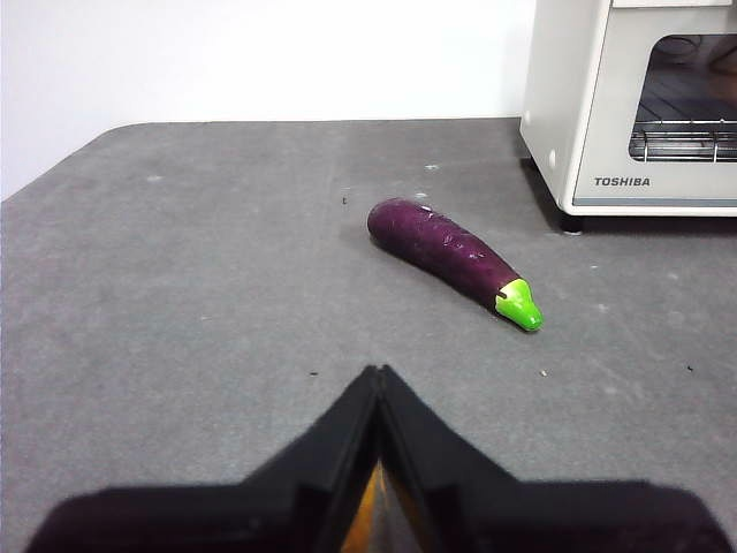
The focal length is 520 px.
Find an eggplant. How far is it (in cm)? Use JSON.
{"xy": [416, 233], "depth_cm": 38.2}
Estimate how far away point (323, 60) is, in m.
0.694
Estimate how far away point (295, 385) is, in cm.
29.6
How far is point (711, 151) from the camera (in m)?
0.383
